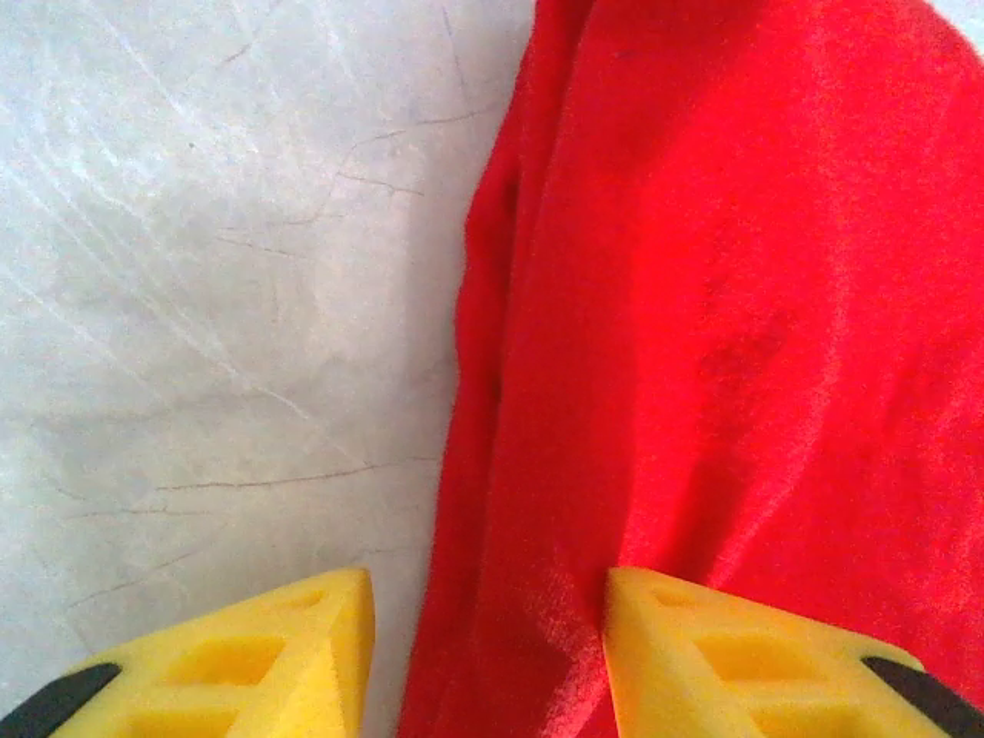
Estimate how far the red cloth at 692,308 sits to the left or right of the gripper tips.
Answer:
38 mm right
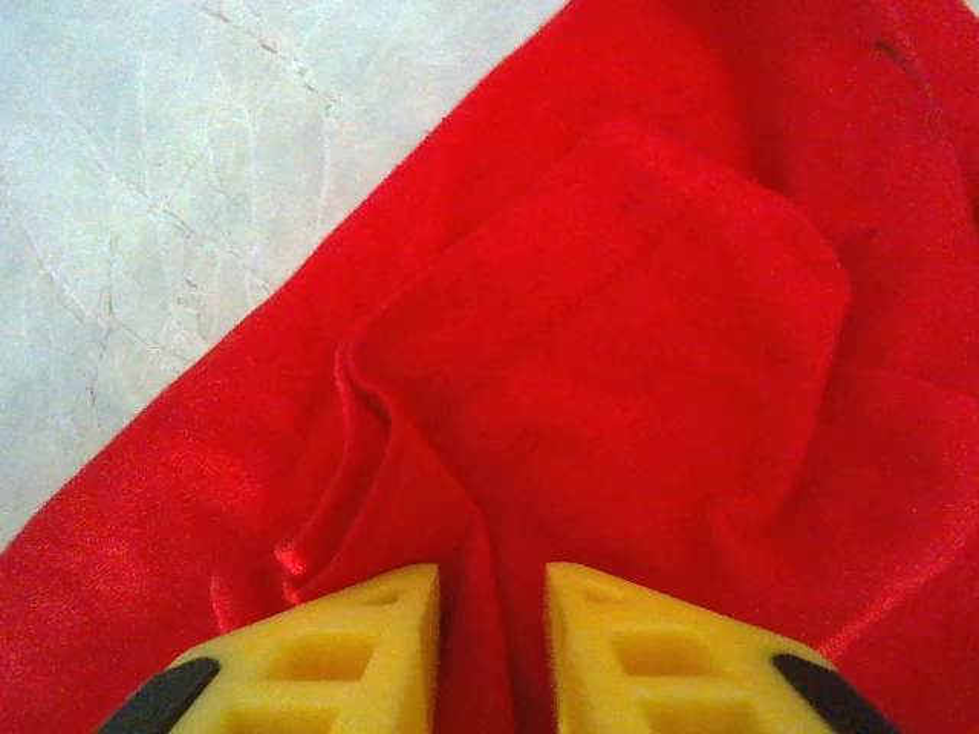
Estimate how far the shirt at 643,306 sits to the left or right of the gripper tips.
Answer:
25 mm right
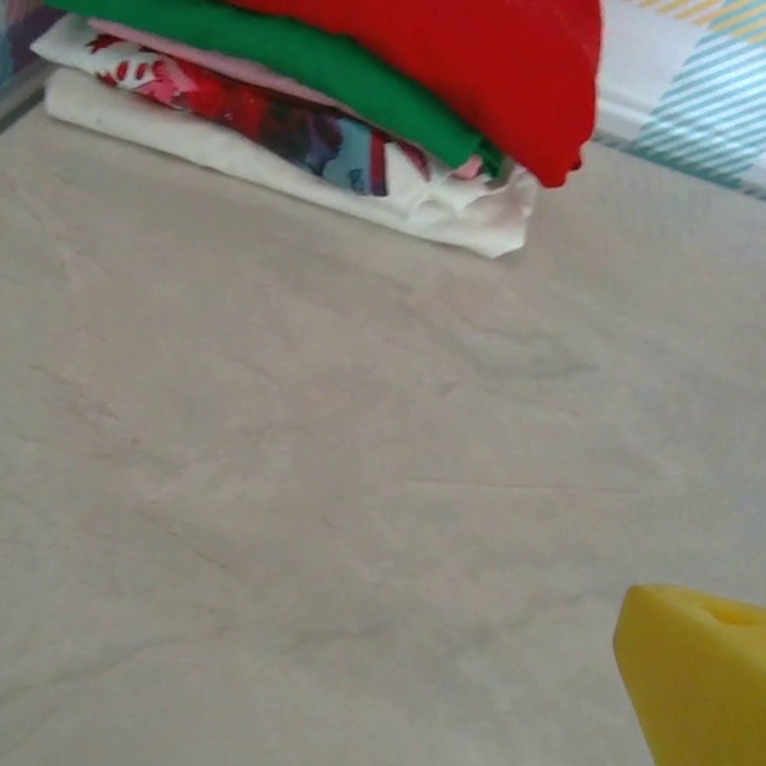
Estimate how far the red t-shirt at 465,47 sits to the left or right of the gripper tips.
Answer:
79 mm right
